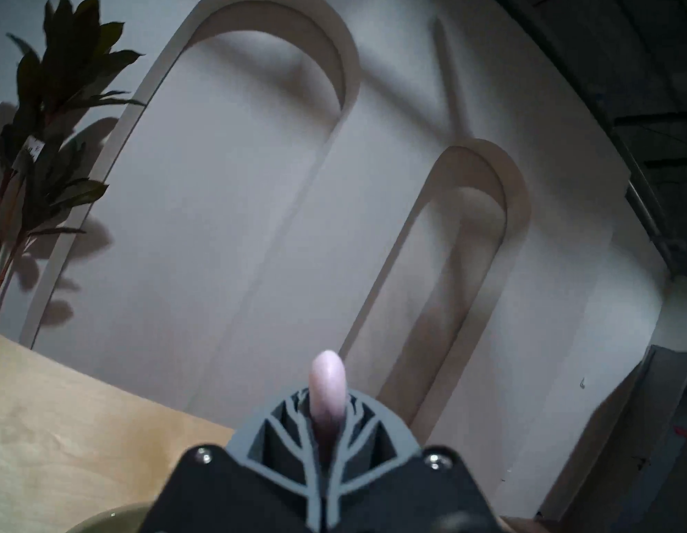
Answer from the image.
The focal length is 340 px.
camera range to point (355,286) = 1.8 metres.
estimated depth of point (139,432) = 0.4 metres.
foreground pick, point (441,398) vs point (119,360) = Point (119,360).
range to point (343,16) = 1.6 metres.
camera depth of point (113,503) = 0.3 metres.
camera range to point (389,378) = 2.2 metres.
